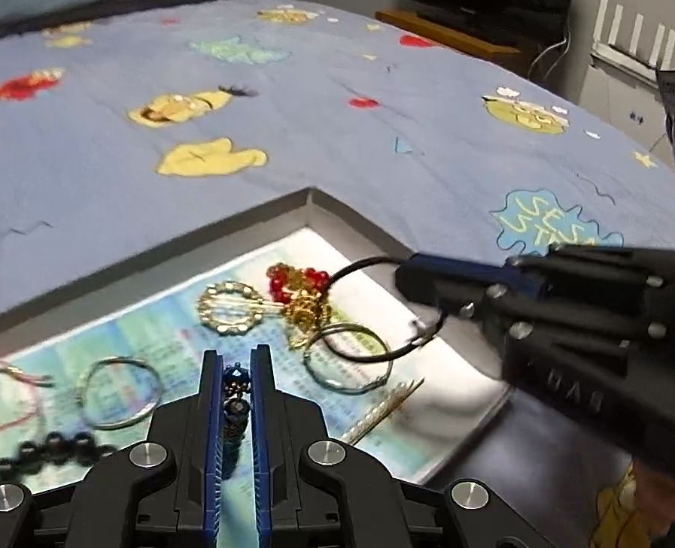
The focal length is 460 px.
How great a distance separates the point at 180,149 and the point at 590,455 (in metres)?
0.41

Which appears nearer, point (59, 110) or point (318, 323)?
point (318, 323)

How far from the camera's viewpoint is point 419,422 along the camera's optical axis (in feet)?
0.76

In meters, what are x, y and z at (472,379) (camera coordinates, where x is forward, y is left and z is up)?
(0.255, -0.079, -0.060)

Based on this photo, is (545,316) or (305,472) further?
(545,316)

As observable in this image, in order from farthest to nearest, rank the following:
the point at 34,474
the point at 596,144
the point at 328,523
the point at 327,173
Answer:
the point at 596,144
the point at 327,173
the point at 34,474
the point at 328,523

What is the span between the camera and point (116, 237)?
0.31 metres

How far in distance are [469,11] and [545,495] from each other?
1.55 metres

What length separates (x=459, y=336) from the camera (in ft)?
0.87

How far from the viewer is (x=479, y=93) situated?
2.098 feet

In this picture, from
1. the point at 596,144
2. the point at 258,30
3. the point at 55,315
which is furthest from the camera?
the point at 258,30

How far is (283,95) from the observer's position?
53.4 centimetres

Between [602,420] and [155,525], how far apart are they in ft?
0.37

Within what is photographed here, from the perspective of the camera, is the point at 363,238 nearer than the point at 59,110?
Yes

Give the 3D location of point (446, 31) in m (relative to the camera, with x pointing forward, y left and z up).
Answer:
(1.349, -0.393, 0.777)

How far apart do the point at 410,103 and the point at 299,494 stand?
0.56 meters

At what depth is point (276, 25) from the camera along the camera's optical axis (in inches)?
31.70

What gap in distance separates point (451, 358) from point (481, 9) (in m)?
1.45

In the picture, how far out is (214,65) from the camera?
0.60 meters

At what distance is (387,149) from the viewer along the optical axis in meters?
0.46

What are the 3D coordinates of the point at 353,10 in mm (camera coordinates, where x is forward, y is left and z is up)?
(1855, -121, 1173)

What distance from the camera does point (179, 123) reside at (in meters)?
0.45

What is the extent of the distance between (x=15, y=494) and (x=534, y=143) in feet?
1.94
